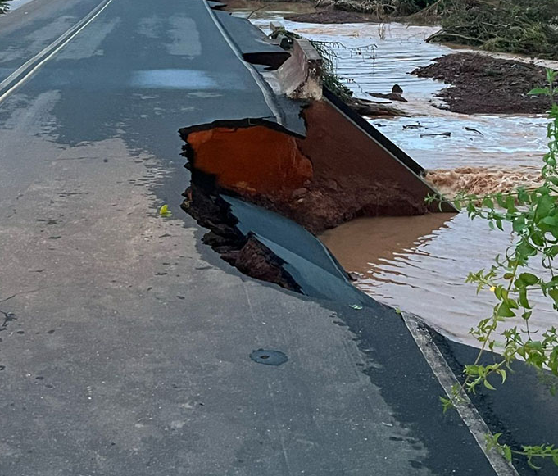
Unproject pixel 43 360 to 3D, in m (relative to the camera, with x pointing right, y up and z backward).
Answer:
(-1.12, -0.59, -4.46)

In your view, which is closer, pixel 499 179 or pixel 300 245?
pixel 300 245

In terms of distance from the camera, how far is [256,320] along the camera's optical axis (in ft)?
16.5

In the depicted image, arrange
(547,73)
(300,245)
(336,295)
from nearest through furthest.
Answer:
1. (547,73)
2. (336,295)
3. (300,245)

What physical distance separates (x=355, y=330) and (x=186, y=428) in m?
1.42

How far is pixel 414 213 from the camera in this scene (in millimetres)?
10201

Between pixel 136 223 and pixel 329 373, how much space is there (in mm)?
2578

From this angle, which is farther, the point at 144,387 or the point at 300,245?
the point at 300,245

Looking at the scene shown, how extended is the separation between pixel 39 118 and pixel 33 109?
0.58 meters

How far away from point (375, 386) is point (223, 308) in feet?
3.79

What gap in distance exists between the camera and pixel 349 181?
33.1 feet

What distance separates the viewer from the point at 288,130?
9.74 m

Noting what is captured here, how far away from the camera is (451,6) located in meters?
35.7

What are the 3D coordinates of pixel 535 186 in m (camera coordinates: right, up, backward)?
(3.15, 0.63, -11.46)

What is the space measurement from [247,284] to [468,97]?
48.5 ft

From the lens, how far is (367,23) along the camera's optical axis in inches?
1495

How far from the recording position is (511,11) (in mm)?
31201

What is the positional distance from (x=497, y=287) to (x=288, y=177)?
6.38m

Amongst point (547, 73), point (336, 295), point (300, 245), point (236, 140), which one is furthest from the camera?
point (236, 140)

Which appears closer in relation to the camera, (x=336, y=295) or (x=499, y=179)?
(x=336, y=295)

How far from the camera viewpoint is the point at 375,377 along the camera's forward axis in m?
4.44

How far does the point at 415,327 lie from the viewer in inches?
203

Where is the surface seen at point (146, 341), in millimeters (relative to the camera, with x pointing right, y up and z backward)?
(-670, -521, -4717)
